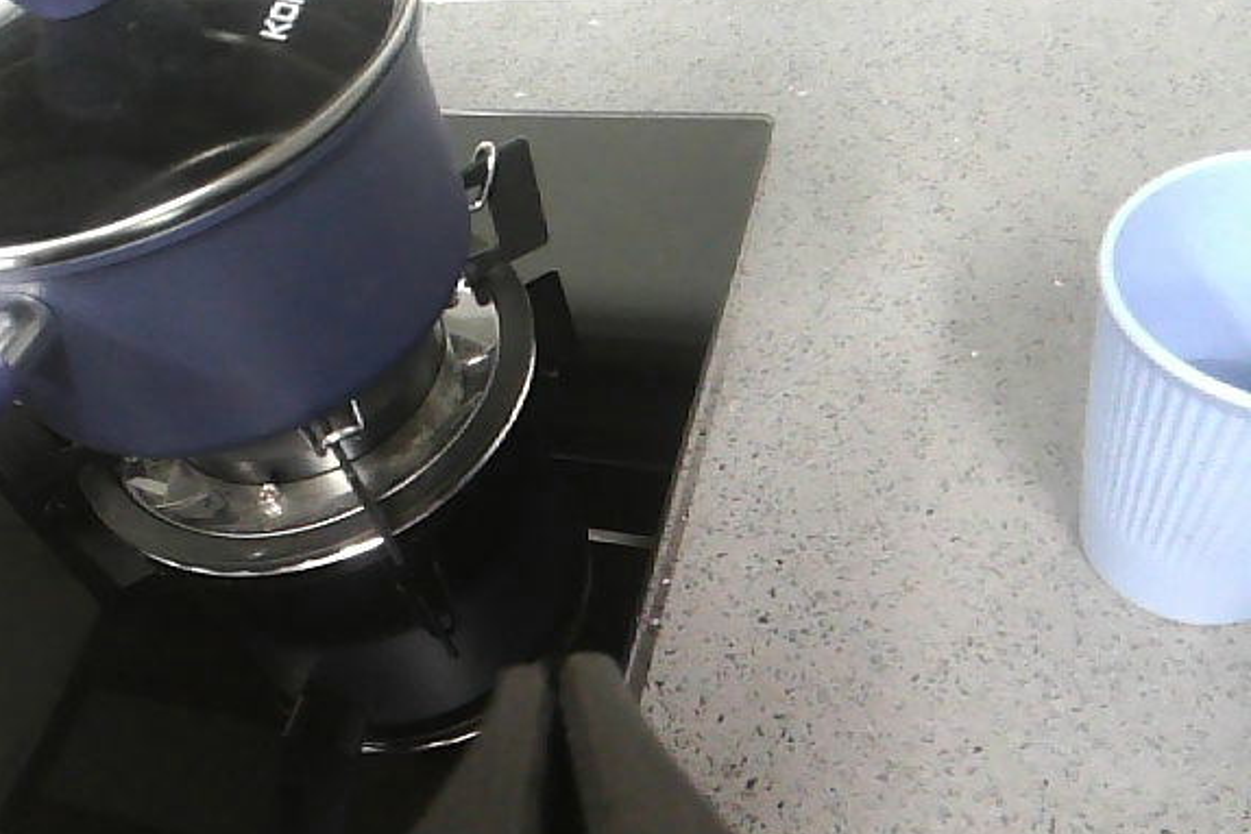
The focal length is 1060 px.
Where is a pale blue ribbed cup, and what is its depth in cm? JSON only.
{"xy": [1167, 462], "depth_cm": 24.6}
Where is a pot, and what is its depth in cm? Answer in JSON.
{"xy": [173, 203], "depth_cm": 24.8}
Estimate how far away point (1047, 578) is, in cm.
31.3
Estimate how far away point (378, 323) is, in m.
0.30
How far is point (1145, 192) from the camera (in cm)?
25.2
